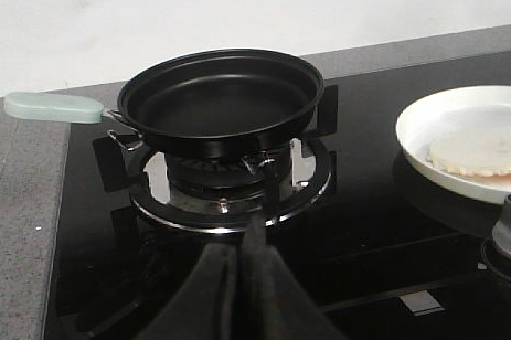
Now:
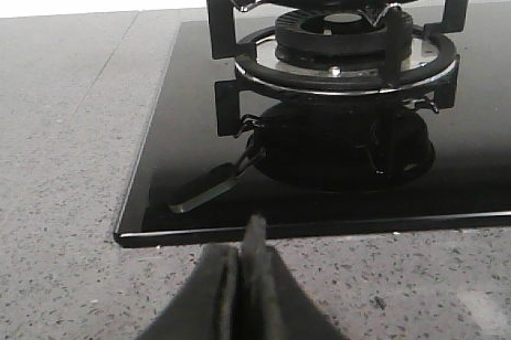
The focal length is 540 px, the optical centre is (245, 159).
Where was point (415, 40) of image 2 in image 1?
[295, 141]
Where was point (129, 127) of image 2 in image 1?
[28, 296]
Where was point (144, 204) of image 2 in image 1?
out of view
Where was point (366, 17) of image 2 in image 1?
[246, 164]
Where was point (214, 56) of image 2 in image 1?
[107, 190]
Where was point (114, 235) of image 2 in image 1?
out of view
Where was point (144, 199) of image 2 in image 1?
out of view
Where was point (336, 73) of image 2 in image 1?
[224, 206]
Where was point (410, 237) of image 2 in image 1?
out of view
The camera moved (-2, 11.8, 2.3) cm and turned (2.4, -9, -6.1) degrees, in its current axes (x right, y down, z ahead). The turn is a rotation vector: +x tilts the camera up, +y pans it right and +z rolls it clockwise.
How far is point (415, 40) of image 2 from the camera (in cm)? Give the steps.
In image 1: (295, 141)
Lens distortion: small
With the camera's turn undone = (295, 141) rotated by (-2.4, 9, 6.1) degrees = (383, 174)
Disparity in y = 174 - 40 = 134 px
Pixels from centre = 174 - 159 = 15 px
Depth = (focal length * move down - pixels from centre * move ahead) / disparity = (540 * 11.8 - 15 * 2.3) / 134 = (6372 - 34.5) / 134 = 6337.5 / 134 = 47.3 cm
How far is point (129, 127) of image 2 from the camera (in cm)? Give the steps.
In image 1: (28, 296)
Lens distortion: small
With the camera's turn undone = (28, 296) rotated by (-2.4, 9, 6.1) degrees = (106, 294)
Disparity in y = 294 - 127 = 167 px
Pixels from centre = 294 - 159 = 135 px
Depth = (focal length * move down - pixels from centre * move ahead) / disparity = (540 * 11.8 - 135 * 2.3) / 167 = (6372 - 310.5) / 167 = 6061.5 / 167 = 36.3 cm
